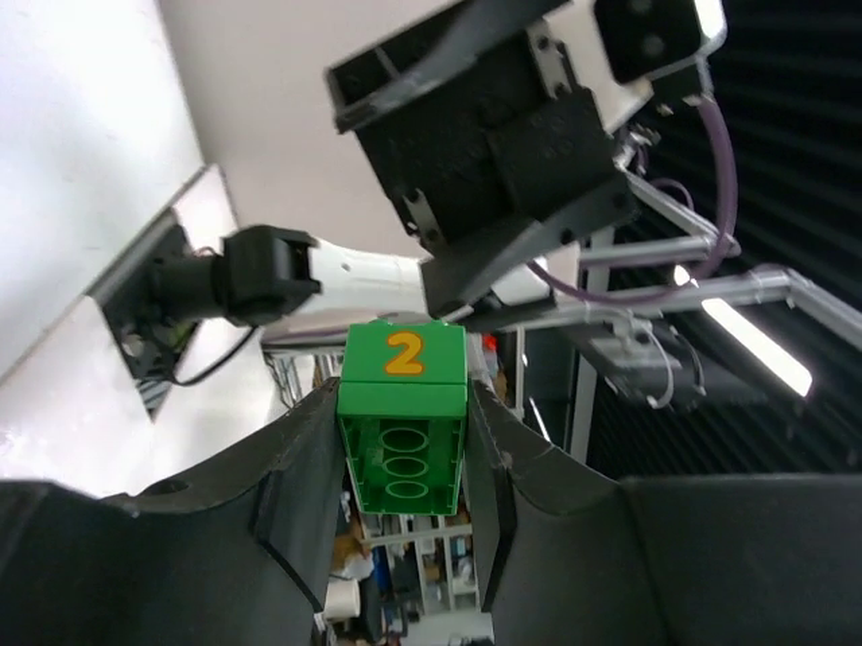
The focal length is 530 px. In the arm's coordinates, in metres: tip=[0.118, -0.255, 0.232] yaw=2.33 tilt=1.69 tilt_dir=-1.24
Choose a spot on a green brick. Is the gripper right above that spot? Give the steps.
Green brick: at (402, 423)
Where the gripper would land: left of the picture
Error right in the picture ≈ 0.011 m
Error up in the picture ≈ -0.009 m
Picture right, in the arm's axes = (cos(yaw), sin(yaw)) = (cos(2.33), sin(2.33)) = (-0.688, 0.725)
Picture up, in the arm's axes = (-sin(yaw), cos(yaw)) = (-0.725, -0.688)
Move = error right * picture right + error up * picture up = 0.011 * (-0.688, 0.725) + (-0.009) * (-0.725, -0.688) = (-0.001, 0.014) m
New position = tip + move = (0.118, -0.255) + (-0.001, 0.014) = (0.117, -0.241) m
Length of the move = sqrt((-0.001)^2 + 0.014^2) = 0.014 m
Lined up (within 0.02 m)? 0.014 < 0.02, so yes
